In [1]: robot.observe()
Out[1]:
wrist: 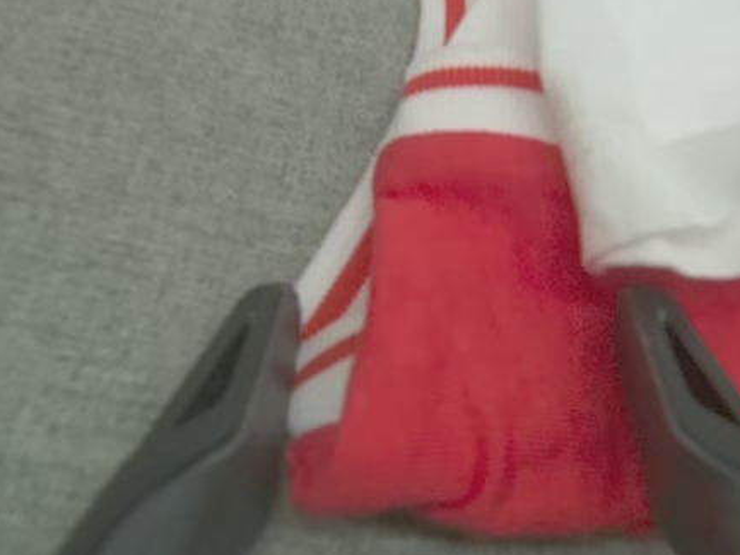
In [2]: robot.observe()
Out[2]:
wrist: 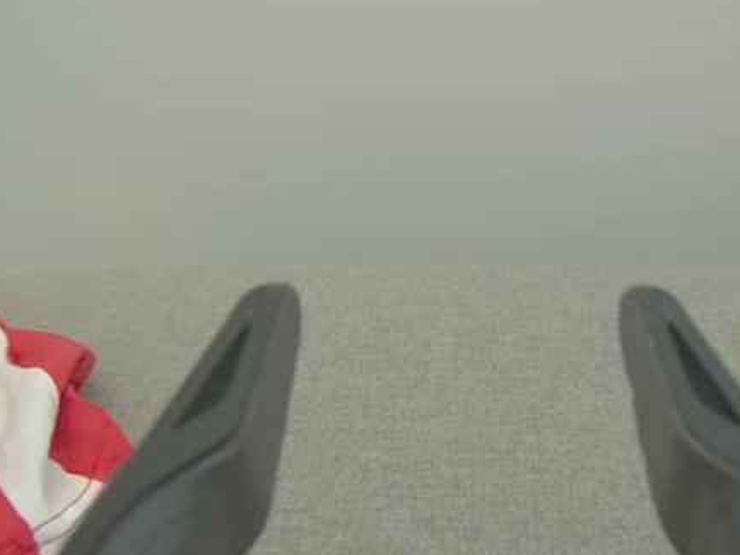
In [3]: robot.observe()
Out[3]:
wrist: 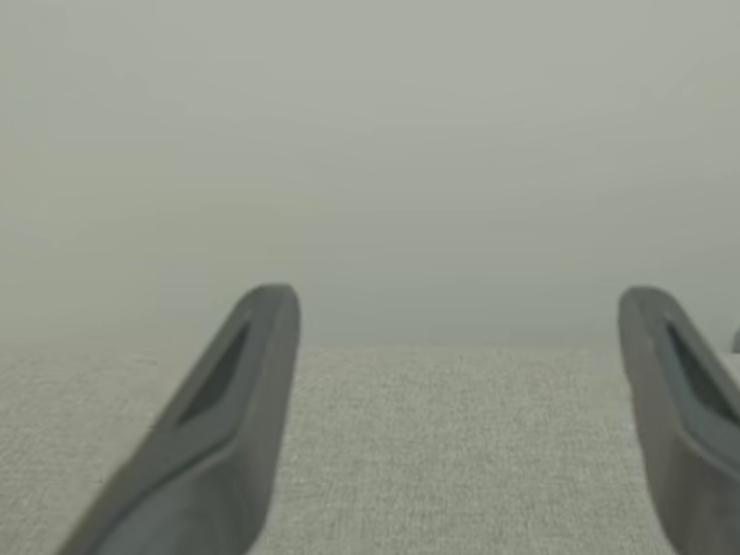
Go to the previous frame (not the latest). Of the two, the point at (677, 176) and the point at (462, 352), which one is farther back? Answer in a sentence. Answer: I'd go with the point at (677, 176).
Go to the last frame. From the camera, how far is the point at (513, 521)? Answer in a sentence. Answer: Its depth is about 294 millimetres.
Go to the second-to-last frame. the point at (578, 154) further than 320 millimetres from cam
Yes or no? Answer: yes
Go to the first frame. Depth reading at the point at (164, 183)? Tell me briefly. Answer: Approximately 115 millimetres.
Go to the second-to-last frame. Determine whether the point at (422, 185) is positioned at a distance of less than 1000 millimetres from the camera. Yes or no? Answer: yes
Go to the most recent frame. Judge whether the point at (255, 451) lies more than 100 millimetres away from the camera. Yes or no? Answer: no
